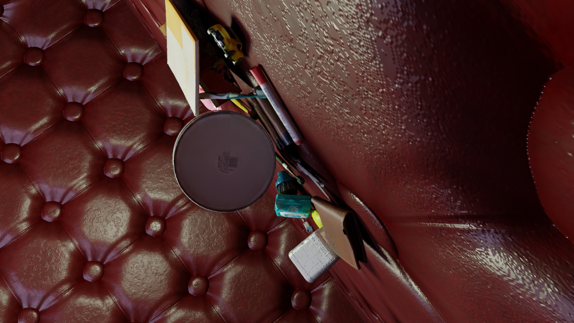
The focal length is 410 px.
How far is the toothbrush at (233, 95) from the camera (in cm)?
70.6
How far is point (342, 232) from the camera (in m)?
0.740
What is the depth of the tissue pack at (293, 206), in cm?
109.5
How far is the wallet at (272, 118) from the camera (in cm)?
73.2
